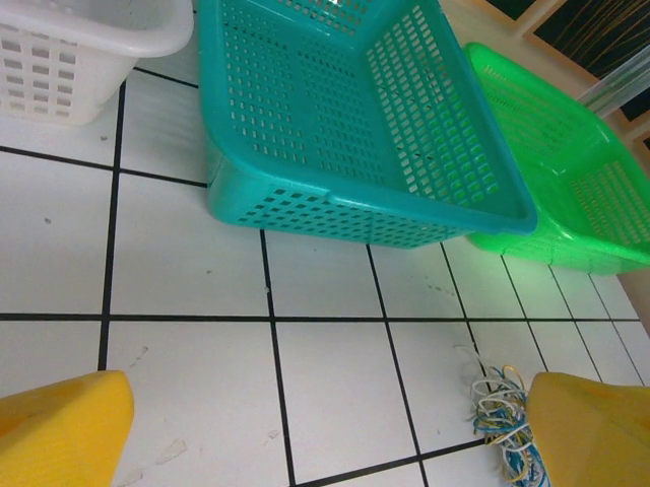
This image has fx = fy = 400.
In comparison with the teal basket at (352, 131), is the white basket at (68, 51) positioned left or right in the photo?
left

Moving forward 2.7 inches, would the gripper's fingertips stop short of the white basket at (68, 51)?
yes

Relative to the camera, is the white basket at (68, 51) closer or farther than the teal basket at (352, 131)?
closer

